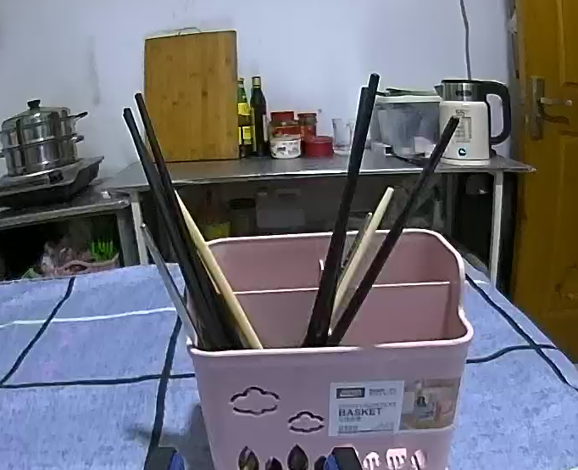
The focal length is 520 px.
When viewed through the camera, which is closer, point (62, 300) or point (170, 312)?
point (170, 312)

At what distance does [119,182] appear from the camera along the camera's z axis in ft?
4.471

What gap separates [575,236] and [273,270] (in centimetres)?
153.3

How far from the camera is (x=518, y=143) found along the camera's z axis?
1479mm

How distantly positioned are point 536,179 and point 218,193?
100.1 centimetres

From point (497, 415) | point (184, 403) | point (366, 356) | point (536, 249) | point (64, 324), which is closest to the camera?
point (366, 356)

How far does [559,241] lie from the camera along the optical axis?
153.2 cm

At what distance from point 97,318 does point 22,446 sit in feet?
0.758

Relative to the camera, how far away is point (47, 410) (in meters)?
0.379

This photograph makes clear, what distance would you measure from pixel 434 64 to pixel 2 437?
1.741 m

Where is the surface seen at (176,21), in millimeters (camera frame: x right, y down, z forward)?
(-361, -738, 1646)

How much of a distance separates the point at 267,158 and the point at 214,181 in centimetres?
35.6

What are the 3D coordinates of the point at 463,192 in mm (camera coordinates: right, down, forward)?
(597, -163, 1732)

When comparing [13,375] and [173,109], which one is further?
[173,109]

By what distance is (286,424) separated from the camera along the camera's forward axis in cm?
25.7

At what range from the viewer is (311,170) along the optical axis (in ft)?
4.401

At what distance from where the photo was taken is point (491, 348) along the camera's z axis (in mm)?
437

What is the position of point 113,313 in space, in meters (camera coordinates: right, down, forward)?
(-0.198, 0.085, 0.562)

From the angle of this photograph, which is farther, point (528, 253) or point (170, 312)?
point (528, 253)

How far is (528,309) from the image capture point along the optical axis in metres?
1.591

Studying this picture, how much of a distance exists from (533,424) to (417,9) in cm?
165.9

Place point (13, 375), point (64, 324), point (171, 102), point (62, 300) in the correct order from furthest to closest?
point (171, 102) → point (62, 300) → point (64, 324) → point (13, 375)

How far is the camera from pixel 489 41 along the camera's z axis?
171.4 cm
